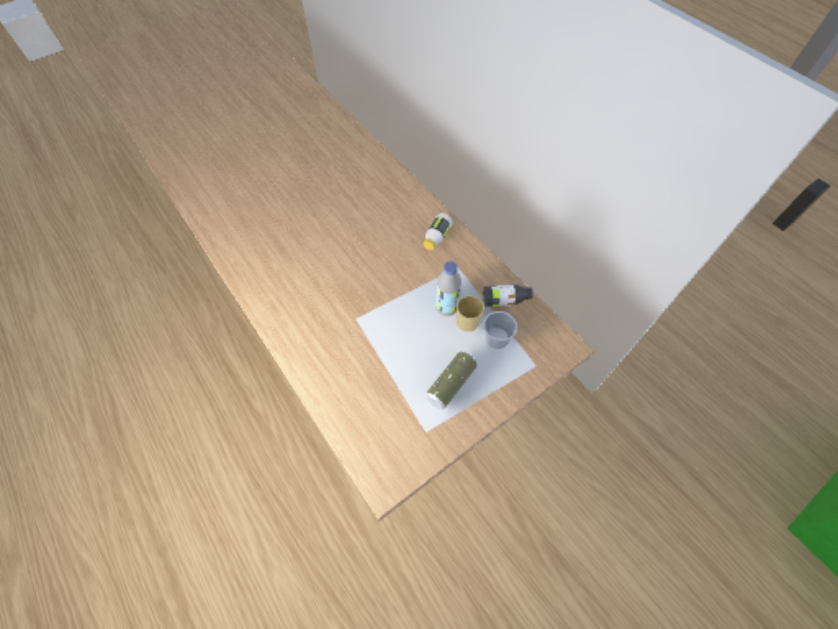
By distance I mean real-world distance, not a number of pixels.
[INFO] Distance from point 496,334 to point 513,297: 10.0 cm
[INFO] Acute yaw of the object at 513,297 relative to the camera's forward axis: 85°
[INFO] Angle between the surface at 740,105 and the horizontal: 90°
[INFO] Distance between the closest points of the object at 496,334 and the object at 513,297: 4.2 cm
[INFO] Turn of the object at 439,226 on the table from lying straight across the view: 63°
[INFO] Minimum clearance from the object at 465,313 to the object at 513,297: 2.6 cm
